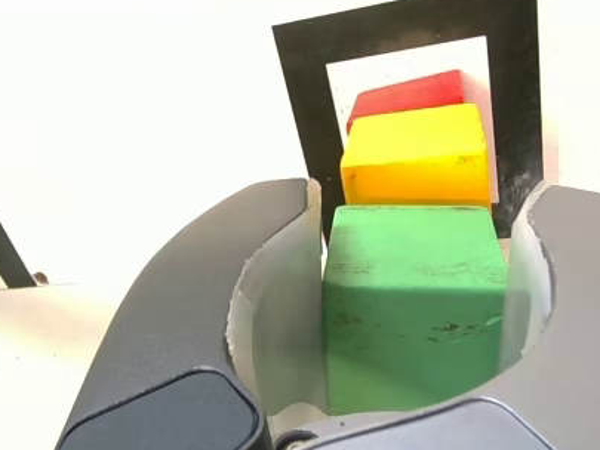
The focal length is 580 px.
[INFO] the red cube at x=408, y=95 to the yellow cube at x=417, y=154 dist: 2.6 in
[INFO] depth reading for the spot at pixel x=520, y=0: 8.1 in
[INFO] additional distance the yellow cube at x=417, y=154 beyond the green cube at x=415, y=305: 1.6 in
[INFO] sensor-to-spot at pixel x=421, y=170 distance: 6.2 in
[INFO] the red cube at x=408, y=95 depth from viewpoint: 8.5 in
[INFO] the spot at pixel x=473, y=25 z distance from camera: 8.4 in
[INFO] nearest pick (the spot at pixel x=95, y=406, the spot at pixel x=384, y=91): the spot at pixel x=95, y=406
